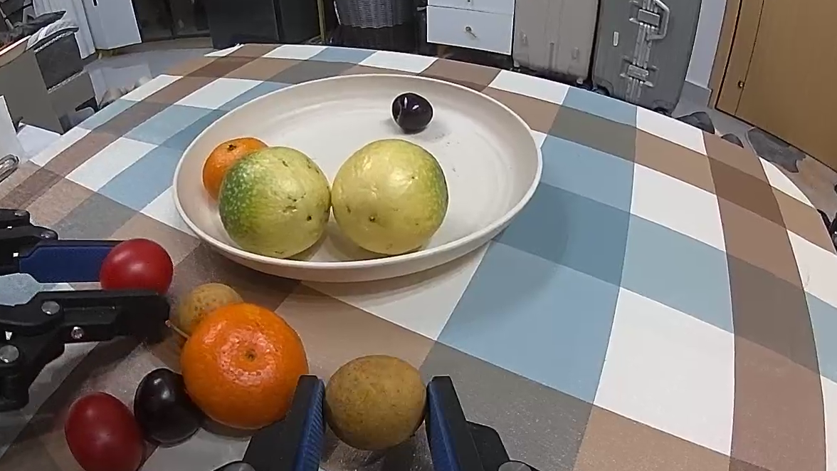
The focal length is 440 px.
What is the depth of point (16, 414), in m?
0.157
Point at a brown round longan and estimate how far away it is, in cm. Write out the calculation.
Location: (376, 400)
Opposite edges: (375, 355), (375, 452)
Apparent span = 452 − 355 = 97 px
Actual span ≈ 2.9 cm
Distance = focal length × actual span / apparent span = 440 × 2.9 / 97 = 13.2 cm
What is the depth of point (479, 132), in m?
0.284
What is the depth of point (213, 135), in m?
0.265
